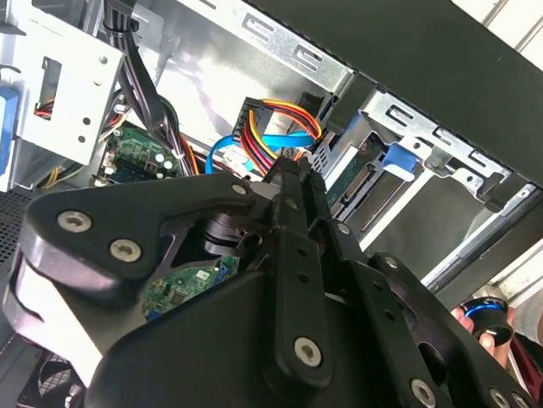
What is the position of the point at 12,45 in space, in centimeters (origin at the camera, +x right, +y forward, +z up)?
(-10.6, 13.9, 6.5)

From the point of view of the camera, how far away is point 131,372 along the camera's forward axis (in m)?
0.053

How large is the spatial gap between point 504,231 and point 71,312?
0.192 meters

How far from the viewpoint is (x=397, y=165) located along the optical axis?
0.166 meters

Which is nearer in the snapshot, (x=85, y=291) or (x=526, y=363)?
(x=85, y=291)

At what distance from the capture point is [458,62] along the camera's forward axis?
0.130 meters

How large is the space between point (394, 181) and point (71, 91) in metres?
0.161

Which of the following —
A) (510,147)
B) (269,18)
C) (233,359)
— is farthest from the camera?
(510,147)

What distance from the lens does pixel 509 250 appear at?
0.177 meters

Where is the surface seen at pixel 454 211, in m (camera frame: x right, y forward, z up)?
(0.118, 0.220, -0.005)

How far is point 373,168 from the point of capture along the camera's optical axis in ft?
0.585

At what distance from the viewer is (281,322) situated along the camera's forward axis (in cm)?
6.6

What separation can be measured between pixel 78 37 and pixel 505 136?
184 mm

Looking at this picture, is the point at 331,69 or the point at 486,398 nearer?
the point at 486,398

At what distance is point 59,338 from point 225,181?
0.204ft

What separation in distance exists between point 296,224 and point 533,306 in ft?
2.441

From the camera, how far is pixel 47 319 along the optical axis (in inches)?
2.66

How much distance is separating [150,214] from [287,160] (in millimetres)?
82

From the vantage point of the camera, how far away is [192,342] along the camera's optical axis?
0.204ft

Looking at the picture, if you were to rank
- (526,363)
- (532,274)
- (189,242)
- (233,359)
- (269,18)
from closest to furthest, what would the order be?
(233,359) → (189,242) → (269,18) → (532,274) → (526,363)

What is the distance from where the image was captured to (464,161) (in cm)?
15.8

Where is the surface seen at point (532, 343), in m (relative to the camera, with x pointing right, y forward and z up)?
(0.626, 0.812, -0.335)
